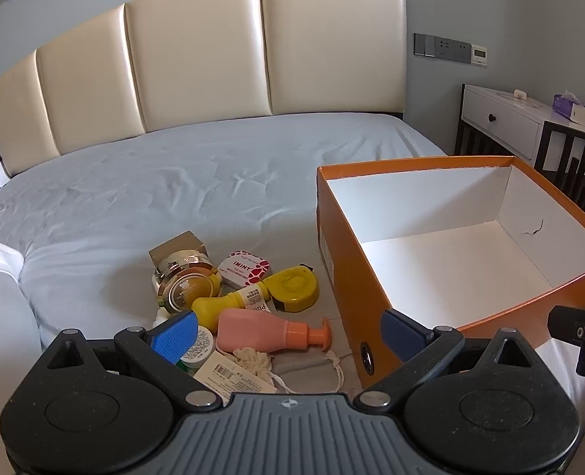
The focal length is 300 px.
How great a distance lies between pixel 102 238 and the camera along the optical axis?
446 millimetres

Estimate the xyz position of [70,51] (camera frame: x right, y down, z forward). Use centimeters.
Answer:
(-82.3, -70.0, 69.7)

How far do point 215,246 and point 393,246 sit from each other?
0.240 m

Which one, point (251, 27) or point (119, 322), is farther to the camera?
point (251, 27)

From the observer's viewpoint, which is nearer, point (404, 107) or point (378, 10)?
point (378, 10)

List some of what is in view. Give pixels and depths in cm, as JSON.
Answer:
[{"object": "paper tag", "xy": [228, 376], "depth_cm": 22.5}, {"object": "pink pump bottle", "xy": [265, 329], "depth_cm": 25.3}, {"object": "yellow tape measure", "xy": [296, 288], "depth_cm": 30.6}, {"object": "gold jar", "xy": [186, 280], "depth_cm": 28.5}, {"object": "pink-and-white mint tin", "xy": [246, 272], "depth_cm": 33.6}, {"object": "empty orange box", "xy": [433, 278], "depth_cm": 32.0}]

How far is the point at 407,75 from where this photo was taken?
2.987ft

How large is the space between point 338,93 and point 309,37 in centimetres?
21.1

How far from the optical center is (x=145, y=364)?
70 mm

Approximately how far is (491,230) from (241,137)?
2.124 feet

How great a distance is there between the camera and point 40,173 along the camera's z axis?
85.3 centimetres

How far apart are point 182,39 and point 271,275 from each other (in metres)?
0.872

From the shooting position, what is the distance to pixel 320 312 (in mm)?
300

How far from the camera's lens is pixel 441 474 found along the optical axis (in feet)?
0.114

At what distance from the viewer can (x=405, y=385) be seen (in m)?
0.063

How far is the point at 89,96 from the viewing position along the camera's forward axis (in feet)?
2.703

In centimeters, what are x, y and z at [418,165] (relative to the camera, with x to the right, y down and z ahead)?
(14.5, -8.3, 31.4)

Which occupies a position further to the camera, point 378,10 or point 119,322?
point 378,10
